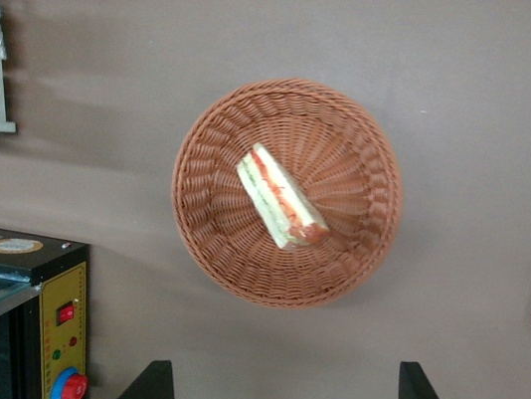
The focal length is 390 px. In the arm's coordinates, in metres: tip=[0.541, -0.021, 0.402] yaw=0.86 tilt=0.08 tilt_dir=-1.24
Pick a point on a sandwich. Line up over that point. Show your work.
Sandwich: pixel (279, 198)
Spot straight below the gripper: (315, 233)
Offset right in the picture ~ -0.041 m
Offset up in the picture ~ 0.037 m
Picture right, in the arm's axes = (cos(yaw), sin(yaw)) = (cos(0.86), sin(0.86)) = (0.652, 0.758)
Picture up, in the arm's axes = (-sin(yaw), cos(yaw)) = (-0.758, 0.652)
Move = offset right * picture right + offset up * picture up = -0.041 * (0.652, 0.758) + 0.037 * (-0.758, 0.652) = (-0.055, -0.007) m
New position = tip + move = (0.541, -0.021) + (-0.055, -0.007) = (0.486, -0.028) m
Length of the move = sqrt((-0.055)**2 + (-0.007)**2) = 0.055 m
Lined up already (within 0.02 m)? 0.055 >= 0.02, so no
